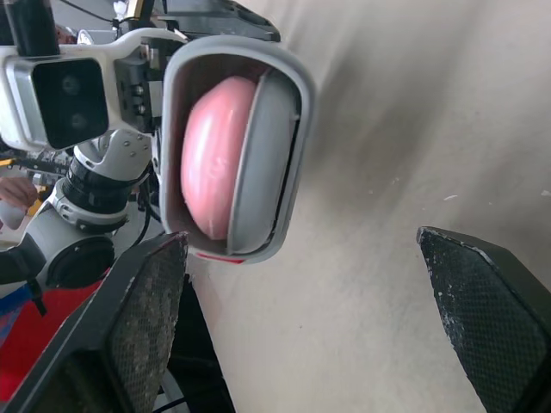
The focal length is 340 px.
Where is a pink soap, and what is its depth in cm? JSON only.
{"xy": [214, 159], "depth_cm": 8.9}
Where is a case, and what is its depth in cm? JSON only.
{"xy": [281, 128], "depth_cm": 8.9}
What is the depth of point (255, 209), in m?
0.094
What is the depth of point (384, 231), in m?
0.140
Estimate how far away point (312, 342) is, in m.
0.171
